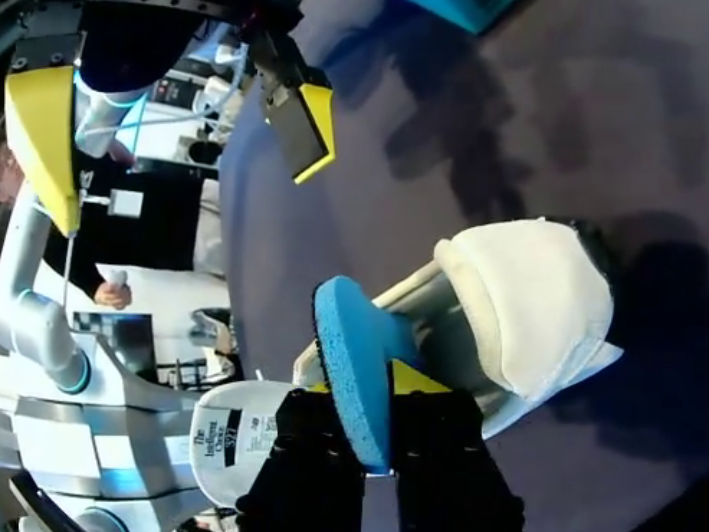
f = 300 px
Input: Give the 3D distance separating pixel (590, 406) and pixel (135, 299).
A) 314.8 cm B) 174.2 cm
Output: A) 314.8 cm
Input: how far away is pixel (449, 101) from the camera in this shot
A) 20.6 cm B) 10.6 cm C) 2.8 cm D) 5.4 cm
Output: A) 20.6 cm
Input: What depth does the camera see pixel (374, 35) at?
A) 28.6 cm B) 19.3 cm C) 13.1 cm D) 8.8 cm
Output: A) 28.6 cm
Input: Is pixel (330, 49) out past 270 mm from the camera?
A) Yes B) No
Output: A) Yes
